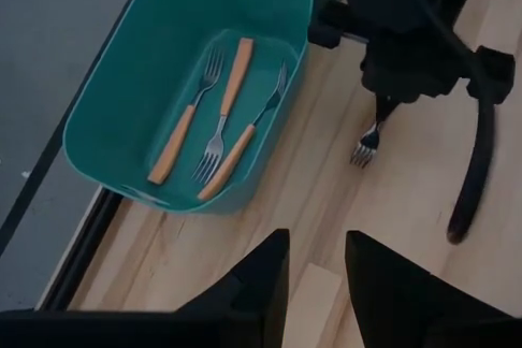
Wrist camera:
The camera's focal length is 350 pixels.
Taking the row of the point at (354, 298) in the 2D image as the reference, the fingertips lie above it.
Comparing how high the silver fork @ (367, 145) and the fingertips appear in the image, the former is higher.
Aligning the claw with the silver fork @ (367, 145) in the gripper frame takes 7.7 cm right and 3.5 cm down.
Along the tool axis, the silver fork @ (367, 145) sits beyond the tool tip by 30.3 cm.
